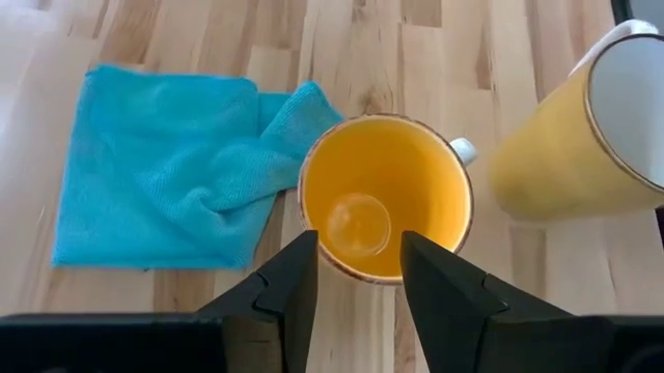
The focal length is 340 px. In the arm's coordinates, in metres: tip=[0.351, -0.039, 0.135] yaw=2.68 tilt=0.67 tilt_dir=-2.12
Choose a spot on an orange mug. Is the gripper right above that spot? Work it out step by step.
Orange mug: pixel (384, 185)
Where the gripper would land: (334, 277)
Error right in the image ~ 0.027 m
Error up in the image ~ 0.053 m
Image right, in the arm's axes = (cos(yaw), sin(yaw)) = (cos(2.68), sin(2.68)) = (-0.895, 0.445)
Image up, in the arm's axes = (-sin(yaw), cos(yaw)) = (-0.445, -0.895)
Move = error right * image right + error up * image up = 0.027 * (-0.895, 0.445) + 0.053 * (-0.445, -0.895) = (-0.048, -0.035) m
New position = tip + move = (0.351, -0.039) + (-0.048, -0.035) = (0.303, -0.074) m
Length of the move = sqrt((-0.048)**2 + (-0.035)**2) = 0.059 m
Lined up (within 0.02 m)? 0.059 >= 0.02, so no
